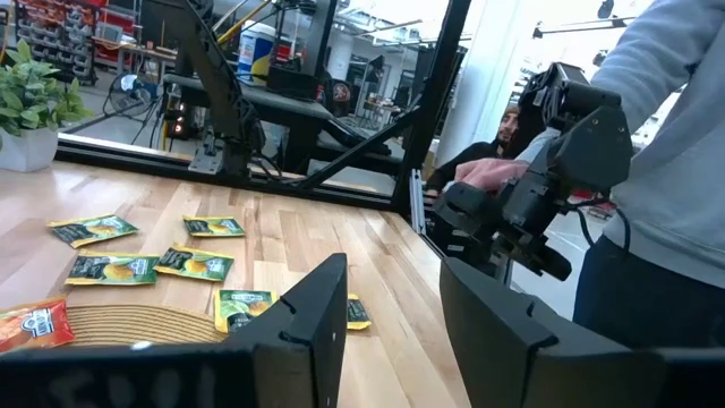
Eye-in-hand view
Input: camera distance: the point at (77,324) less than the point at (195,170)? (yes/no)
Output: Yes
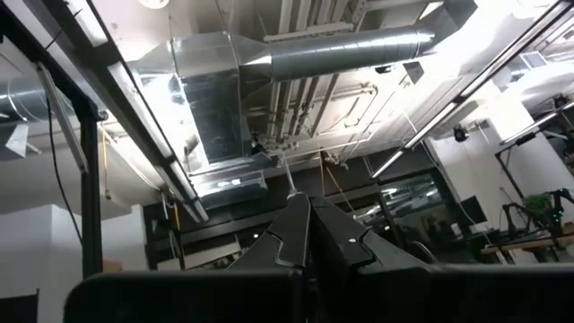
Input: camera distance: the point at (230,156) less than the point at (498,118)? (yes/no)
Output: Yes
